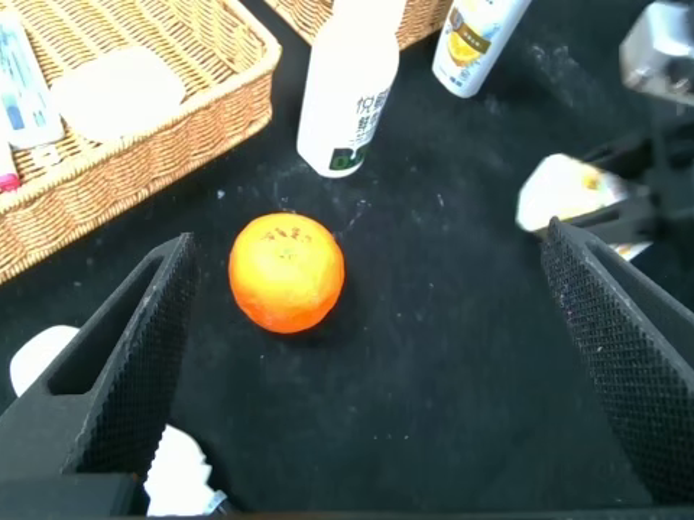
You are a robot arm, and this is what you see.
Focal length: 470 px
Taking depth into account, the orange at (288, 272) and the point at (330, 496) are 13.7 centimetres apart.
The depth of the orange at (288, 272) is 26.5 centimetres.
The point at (246, 425) is at a depth of 28.7 centimetres.
The point at (288, 361) sits 30.9 centimetres from the camera.
